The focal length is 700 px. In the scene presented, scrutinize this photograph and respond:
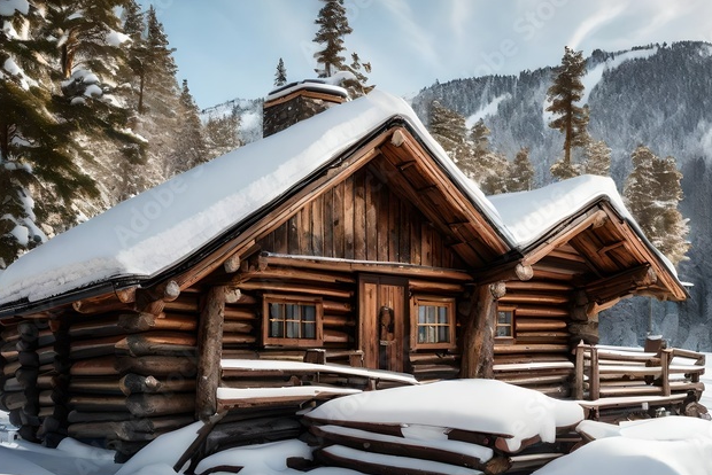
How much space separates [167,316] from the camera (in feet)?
34.4

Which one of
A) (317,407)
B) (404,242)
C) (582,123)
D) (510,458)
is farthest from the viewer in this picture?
(582,123)

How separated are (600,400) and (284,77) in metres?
38.4

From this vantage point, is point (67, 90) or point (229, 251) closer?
point (229, 251)

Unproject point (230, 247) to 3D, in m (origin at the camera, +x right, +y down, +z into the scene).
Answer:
(-1.68, 0.13, 9.76)

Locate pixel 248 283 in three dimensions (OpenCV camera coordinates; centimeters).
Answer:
(-170, 74, 1155)

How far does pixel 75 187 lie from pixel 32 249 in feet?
4.89

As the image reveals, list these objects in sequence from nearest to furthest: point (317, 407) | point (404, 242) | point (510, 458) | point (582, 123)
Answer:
point (510, 458)
point (317, 407)
point (404, 242)
point (582, 123)

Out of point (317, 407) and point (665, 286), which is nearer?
point (317, 407)

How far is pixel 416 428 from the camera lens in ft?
30.6

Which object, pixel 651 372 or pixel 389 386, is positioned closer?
pixel 389 386

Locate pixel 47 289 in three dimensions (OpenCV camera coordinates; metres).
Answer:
(-4.43, 0.75, 10.76)

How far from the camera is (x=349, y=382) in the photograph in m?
11.5

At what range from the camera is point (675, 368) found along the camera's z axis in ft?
50.3

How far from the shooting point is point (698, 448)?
922 centimetres

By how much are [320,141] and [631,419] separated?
30.6 ft

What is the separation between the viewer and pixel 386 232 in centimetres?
1255

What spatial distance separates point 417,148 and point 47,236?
31.4 feet

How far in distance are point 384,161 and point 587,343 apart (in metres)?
6.62

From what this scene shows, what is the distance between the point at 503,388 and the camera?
31.7 feet

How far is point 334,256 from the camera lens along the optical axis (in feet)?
39.1

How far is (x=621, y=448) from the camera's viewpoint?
29.0 feet

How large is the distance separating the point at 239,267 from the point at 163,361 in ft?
5.58
